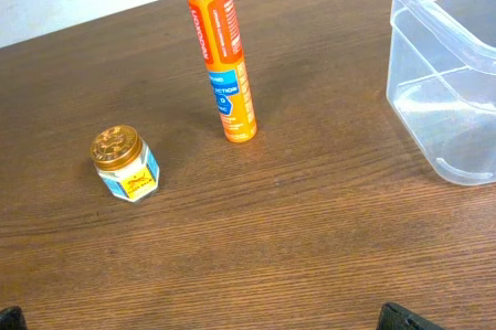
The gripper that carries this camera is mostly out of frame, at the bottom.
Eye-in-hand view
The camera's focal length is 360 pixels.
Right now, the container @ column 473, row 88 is 6.9 in from the gripper tips.
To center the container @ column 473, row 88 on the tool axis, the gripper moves 5.2 in right and 1.7 in up.
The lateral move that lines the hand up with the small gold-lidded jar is 2.4 in left.
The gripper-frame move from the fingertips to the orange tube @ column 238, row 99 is 1.0 in right, 0.8 in up and 8.2 in forward.
